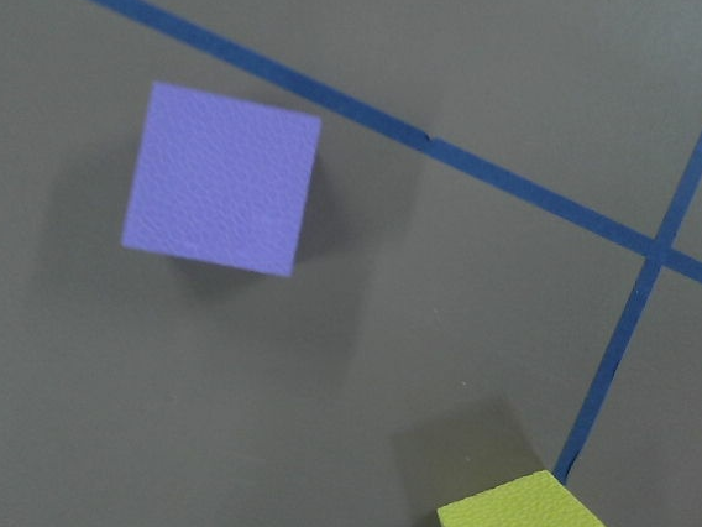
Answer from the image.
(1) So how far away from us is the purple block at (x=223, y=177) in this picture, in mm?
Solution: Seen from the camera, the purple block at (x=223, y=177) lies at a depth of 208 millimetres.
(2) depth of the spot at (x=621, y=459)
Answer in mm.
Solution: From where the picture was taken, the spot at (x=621, y=459) is about 295 millimetres away.
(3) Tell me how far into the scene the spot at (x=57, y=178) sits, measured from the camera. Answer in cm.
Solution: The distance from the camera to the spot at (x=57, y=178) is 26.1 centimetres.
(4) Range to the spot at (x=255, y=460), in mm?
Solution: From where the picture was taken, the spot at (x=255, y=460) is about 277 millimetres away.
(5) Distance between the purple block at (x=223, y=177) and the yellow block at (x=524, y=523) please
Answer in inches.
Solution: The 3D distance between the purple block at (x=223, y=177) and the yellow block at (x=524, y=523) comes to 7.7 inches.
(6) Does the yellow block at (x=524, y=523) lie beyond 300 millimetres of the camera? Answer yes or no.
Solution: no
